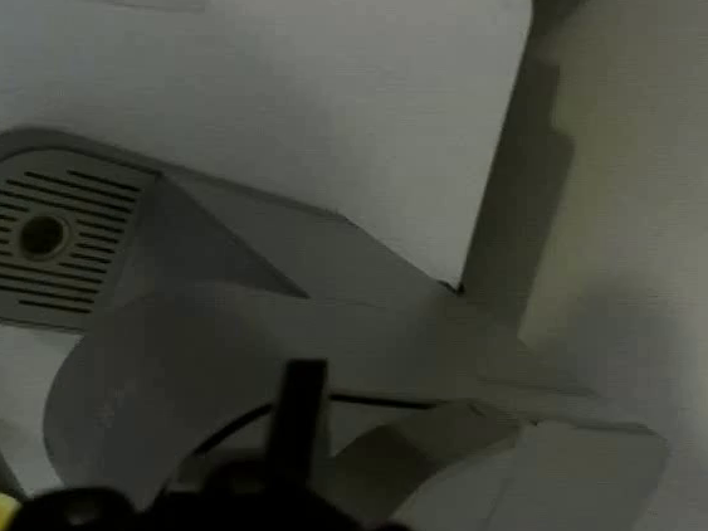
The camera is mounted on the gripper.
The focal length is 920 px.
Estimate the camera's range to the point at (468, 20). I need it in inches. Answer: 25.4 inches
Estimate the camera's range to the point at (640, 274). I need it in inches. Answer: 33.3 inches
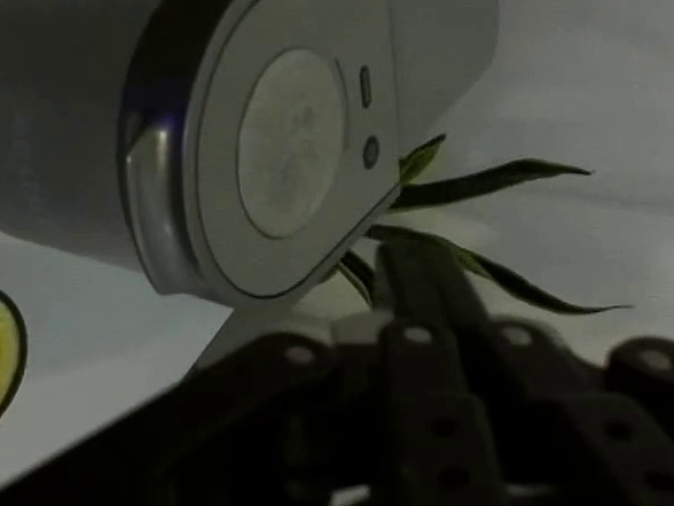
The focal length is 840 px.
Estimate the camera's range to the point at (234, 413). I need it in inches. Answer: 4.2 inches
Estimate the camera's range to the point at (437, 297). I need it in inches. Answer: 5.7 inches
